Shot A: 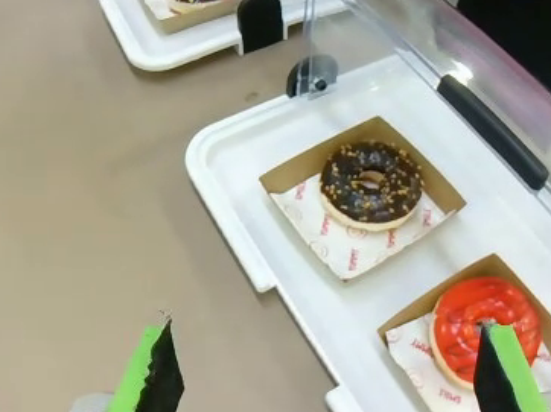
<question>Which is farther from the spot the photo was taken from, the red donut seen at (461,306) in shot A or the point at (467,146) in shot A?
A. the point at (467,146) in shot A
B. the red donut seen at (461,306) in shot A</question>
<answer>A. the point at (467,146) in shot A</answer>
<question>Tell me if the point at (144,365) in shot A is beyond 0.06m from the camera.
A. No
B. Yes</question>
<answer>B. Yes</answer>
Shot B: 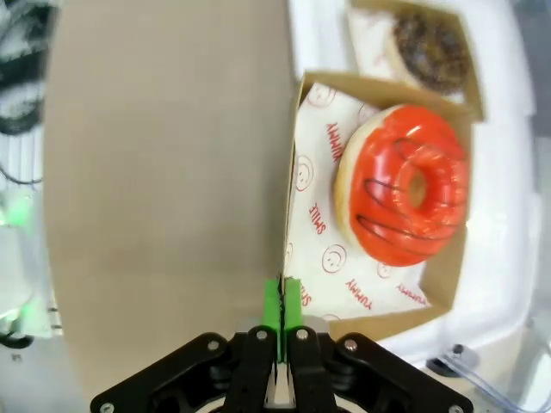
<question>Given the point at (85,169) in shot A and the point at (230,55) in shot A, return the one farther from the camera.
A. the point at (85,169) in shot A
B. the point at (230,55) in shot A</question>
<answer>B. the point at (230,55) in shot A</answer>
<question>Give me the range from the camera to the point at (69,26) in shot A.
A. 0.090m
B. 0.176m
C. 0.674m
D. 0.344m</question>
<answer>C. 0.674m</answer>
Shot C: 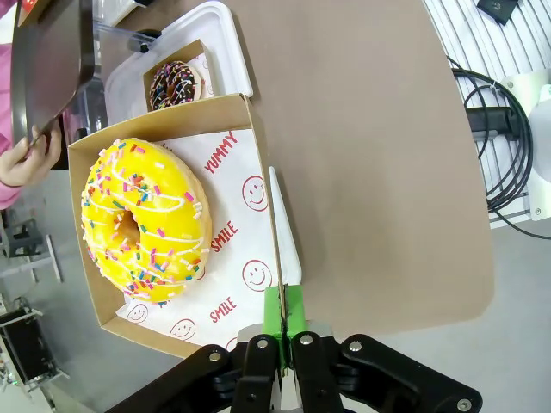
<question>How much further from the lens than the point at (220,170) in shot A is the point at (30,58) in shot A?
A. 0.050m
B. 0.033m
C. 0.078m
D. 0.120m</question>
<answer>D. 0.120m</answer>
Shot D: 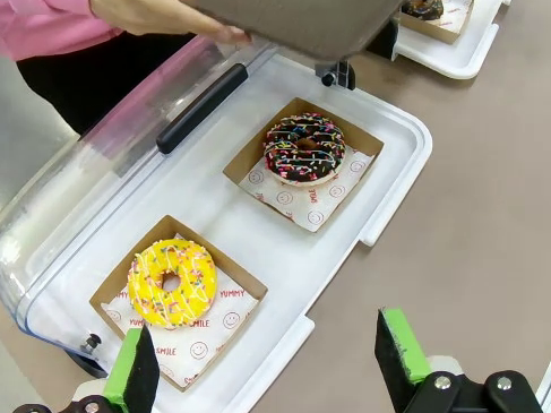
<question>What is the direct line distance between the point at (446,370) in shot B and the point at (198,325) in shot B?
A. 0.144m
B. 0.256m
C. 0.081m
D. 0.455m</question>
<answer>B. 0.256m</answer>
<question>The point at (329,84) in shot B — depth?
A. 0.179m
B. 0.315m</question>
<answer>A. 0.179m</answer>
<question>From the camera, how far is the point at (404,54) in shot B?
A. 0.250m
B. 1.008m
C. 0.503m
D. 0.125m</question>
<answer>A. 0.250m</answer>
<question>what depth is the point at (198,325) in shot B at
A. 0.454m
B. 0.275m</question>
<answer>B. 0.275m</answer>
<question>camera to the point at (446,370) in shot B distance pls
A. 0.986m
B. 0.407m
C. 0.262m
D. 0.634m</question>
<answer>C. 0.262m</answer>
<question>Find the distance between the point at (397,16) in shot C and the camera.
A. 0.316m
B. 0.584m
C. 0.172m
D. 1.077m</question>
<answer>A. 0.316m</answer>
